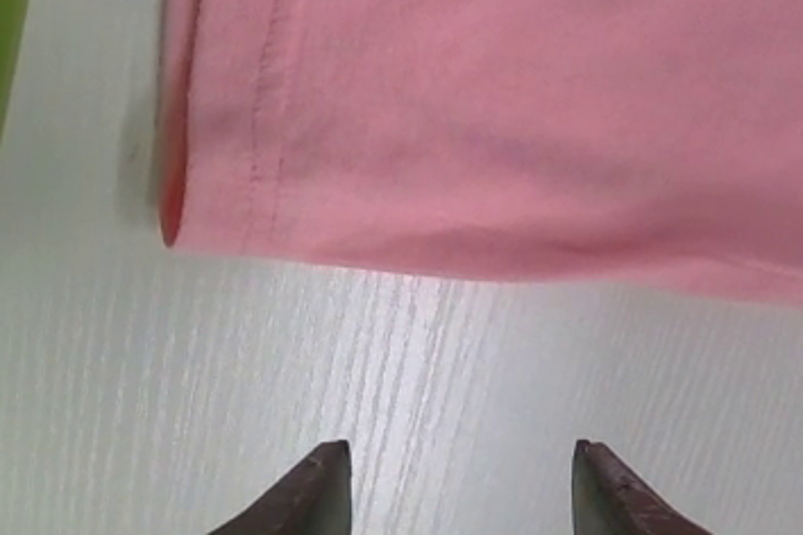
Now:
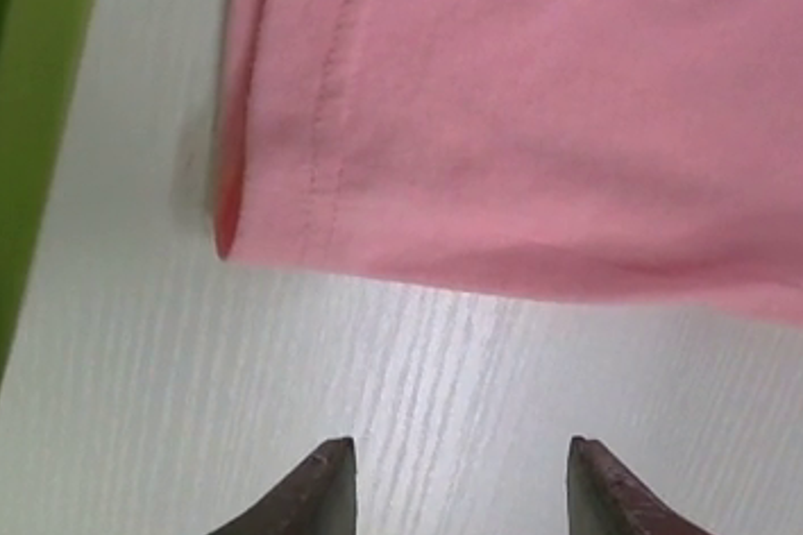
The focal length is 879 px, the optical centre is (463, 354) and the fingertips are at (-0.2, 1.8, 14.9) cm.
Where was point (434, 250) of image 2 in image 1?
[375, 235]
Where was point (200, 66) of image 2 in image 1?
[140, 61]
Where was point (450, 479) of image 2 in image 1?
[401, 459]
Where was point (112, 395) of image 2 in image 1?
[65, 386]
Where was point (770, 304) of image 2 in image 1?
[700, 279]
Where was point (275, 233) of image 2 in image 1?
[220, 220]
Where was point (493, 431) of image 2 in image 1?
[440, 412]
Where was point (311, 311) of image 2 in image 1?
[259, 298]
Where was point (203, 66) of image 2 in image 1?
[143, 61]
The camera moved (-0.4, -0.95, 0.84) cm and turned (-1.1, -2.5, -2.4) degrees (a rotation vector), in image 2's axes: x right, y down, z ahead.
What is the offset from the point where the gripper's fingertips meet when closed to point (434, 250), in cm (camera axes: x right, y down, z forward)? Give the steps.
Same point in image 1: (375, 235)
Lens distortion: small
With the camera's turn undone = (375, 235) rotated by (1.1, 2.5, 2.4) degrees = (419, 215)
Parallax in y = 215 - 250 = -35 px
Pixels from centre = 215 - 354 = -139 px
Depth = (focal length * move down - pixels from centre * move ahead) / parallax = (879 * (-0.95) - (-139) * 0.84) / (-35) = (-835.05 - (-116.76)) / (-35) = -718.29 / (-35) = 20.5 cm
Right of the camera = (x - centre x) * depth / focal length = (434 - 463) * 20.5 / 879 = -0.7 cm
Down from the camera = (y - centre y) * depth / focal length = (250 - 354) * 20.5 / 879 = -2.4 cm
Offset = (right, down, depth) - fingertips = (-0.7, -2.4, 20.5) - (-0.2, 1.8, 14.9) = (-0.5, -4.2, 5.6) cm
Between the fingers? no
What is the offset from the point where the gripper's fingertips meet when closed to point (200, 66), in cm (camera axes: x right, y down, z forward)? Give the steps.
Same point in image 1: (140, 61)
Lens distortion: small
With the camera's turn undone = (140, 61) rotated by (1.1, 2.5, 2.4) degrees = (194, 34)
Parallax in y = 34 - 66 = -32 px
Pixels from centre = 34 - 354 = -320 px
Depth = (focal length * move down - pixels from centre * move ahead) / parallax = (879 * (-0.95) - (-320) * 0.84) / (-32) = (-835.05 - (-268.8)) / (-32) = -566.25 / (-32) = 17.7 cm
Right of the camera = (x - centre x) * depth / focal length = (200 - 463) * 17.7 / 879 = -5.3 cm
Down from the camera = (y - centre y) * depth / focal length = (66 - 354) * 17.7 / 879 = -5.8 cm
Offset = (right, down, depth) - fingertips = (-5.3, -5.8, 17.7) - (-0.2, 1.8, 14.9) = (-5.1, -7.6, 2.8) cm
Between the fingers? no
